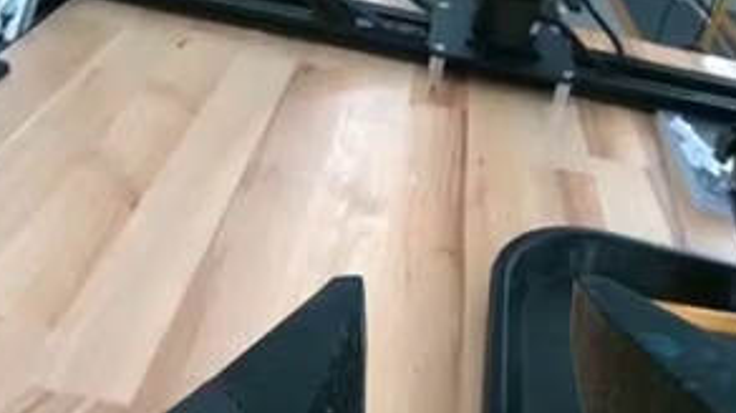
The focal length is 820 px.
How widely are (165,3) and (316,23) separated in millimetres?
129

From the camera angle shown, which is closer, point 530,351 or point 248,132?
point 530,351

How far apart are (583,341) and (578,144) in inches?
21.17

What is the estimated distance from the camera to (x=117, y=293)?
40.2 cm

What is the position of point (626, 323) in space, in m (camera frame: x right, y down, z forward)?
(0.028, 0.012, 0.086)

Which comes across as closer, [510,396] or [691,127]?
[510,396]

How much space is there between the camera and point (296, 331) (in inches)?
3.48

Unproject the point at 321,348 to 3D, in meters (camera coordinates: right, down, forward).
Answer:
(-0.005, 0.014, 0.083)

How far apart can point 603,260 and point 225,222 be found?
0.219m

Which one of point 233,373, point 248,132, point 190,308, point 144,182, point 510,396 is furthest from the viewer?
point 248,132

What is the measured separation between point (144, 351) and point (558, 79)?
43.1 cm

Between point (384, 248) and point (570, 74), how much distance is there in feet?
0.971

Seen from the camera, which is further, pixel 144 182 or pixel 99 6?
pixel 99 6

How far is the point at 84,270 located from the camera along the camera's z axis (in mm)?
409

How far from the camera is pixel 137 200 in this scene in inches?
18.33

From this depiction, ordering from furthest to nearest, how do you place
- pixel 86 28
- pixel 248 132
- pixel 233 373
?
pixel 86 28
pixel 248 132
pixel 233 373

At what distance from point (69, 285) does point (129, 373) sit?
64 millimetres

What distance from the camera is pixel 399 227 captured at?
1.596ft

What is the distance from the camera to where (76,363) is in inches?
14.22

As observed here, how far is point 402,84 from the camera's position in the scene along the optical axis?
0.650 m

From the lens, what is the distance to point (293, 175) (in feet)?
1.692

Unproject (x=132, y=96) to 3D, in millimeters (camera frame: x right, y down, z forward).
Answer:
(-160, -75, 558)

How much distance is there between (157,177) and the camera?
488 mm
